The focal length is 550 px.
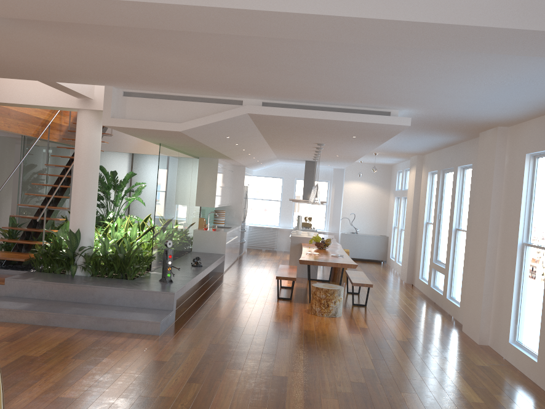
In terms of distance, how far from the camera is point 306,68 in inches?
176

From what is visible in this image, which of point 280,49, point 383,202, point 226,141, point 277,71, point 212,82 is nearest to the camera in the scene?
point 280,49

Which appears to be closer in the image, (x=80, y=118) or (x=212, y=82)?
(x=212, y=82)

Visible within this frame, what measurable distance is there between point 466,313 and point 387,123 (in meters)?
3.00

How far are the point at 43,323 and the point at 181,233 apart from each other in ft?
13.1

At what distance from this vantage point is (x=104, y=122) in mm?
6143

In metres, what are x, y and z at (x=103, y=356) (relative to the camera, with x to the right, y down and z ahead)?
(-1.60, 1.44, 5.21)

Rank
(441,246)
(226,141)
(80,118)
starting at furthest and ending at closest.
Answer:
(441,246)
(226,141)
(80,118)

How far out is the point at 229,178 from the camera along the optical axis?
504 inches

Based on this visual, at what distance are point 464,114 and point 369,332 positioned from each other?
2.92 m

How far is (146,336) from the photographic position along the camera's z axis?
19.6 feet

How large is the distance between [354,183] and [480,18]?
12556mm

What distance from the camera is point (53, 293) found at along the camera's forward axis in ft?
22.1

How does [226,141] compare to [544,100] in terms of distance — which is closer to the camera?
[544,100]

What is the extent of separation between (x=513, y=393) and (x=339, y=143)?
4.65 metres

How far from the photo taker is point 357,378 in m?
5.09

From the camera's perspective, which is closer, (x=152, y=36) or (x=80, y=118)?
(x=152, y=36)

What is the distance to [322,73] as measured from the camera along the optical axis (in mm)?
4605

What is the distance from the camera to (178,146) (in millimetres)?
8548

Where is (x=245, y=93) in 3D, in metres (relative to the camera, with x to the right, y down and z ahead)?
(-0.29, -1.19, 5.88)

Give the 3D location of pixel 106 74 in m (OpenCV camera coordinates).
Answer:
(-1.65, -1.29, 5.48)

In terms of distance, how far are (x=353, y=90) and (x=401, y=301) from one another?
5.10 metres

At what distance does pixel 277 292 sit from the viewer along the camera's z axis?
8.67 meters
